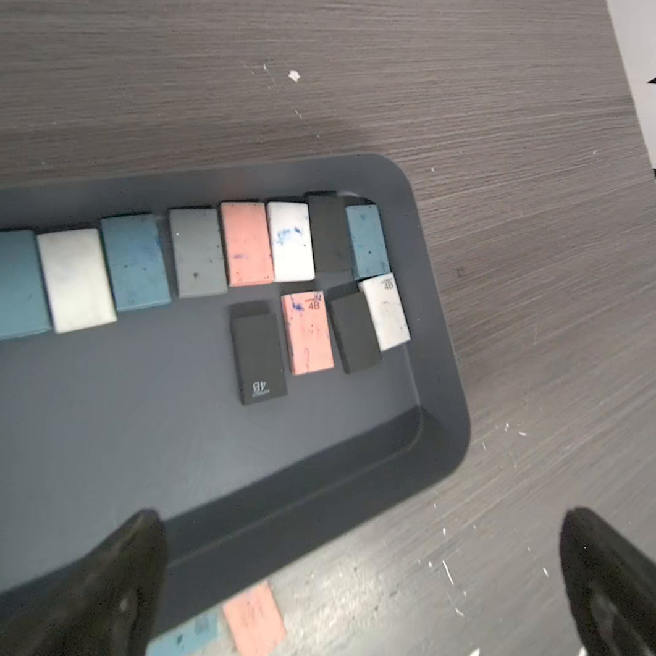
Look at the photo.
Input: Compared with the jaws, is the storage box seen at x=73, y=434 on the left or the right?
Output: left
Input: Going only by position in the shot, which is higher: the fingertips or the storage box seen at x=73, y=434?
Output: the storage box seen at x=73, y=434
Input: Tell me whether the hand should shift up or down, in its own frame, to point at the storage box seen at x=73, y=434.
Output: down
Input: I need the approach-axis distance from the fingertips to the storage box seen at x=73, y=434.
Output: approximately 8.6 centimeters
